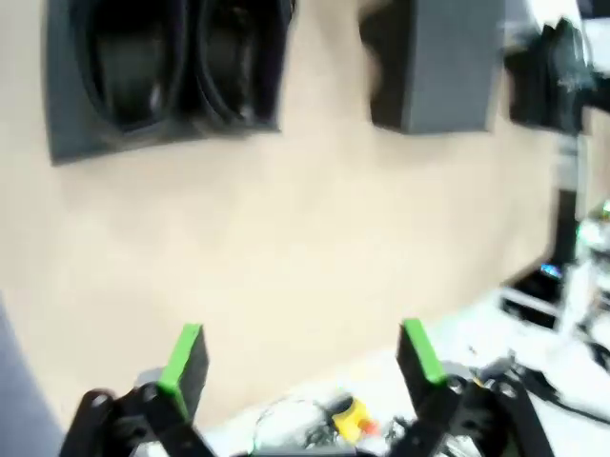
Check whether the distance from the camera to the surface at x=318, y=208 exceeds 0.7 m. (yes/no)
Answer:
No.
